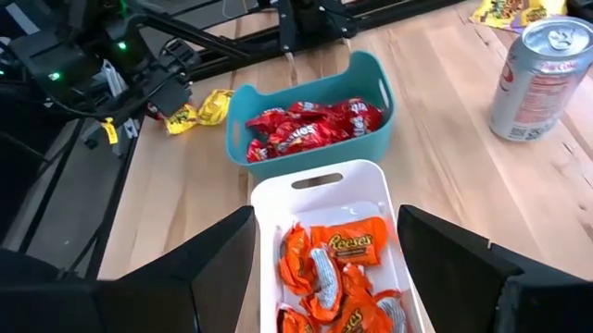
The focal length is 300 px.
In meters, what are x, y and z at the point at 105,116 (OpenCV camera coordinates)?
(-0.295, -0.076, 0.445)

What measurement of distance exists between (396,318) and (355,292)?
0.042 m

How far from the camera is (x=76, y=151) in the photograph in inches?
81.83

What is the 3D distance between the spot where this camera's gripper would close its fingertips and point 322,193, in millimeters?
236

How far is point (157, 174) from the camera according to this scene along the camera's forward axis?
19.43 inches

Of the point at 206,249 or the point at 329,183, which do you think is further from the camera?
the point at 329,183

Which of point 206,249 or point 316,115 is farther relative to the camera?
point 316,115

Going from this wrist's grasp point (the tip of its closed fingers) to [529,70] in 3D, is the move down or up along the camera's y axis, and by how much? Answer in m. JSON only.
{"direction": "up", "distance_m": 0.107}

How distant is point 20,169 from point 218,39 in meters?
2.215

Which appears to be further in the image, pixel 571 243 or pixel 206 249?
pixel 571 243

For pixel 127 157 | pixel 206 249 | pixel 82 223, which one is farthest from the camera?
pixel 82 223

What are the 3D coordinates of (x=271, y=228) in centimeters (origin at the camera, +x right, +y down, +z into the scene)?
(-3.5, 7.1, 34.3)

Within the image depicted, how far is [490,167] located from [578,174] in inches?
3.18

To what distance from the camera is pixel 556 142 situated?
1.113 feet

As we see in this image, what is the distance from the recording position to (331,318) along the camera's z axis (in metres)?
0.276

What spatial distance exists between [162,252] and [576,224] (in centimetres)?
47.9

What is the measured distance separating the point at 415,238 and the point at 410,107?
1.205ft

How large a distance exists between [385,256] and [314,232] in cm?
8.0

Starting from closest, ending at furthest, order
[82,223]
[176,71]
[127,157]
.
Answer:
[176,71]
[127,157]
[82,223]

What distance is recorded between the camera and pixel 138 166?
0.517m

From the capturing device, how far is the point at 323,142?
37.7cm

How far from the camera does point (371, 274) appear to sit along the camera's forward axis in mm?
311

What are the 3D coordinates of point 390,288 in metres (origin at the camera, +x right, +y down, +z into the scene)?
(0.087, 0.121, 0.298)

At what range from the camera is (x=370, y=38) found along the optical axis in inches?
20.75

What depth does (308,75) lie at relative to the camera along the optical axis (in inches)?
20.45

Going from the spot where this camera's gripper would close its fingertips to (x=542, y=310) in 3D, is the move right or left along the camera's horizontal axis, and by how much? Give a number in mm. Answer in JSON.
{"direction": "right", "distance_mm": 30}

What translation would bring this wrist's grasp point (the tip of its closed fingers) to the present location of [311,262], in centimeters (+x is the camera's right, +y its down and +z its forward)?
(-0.1, 8.1, 20.6)
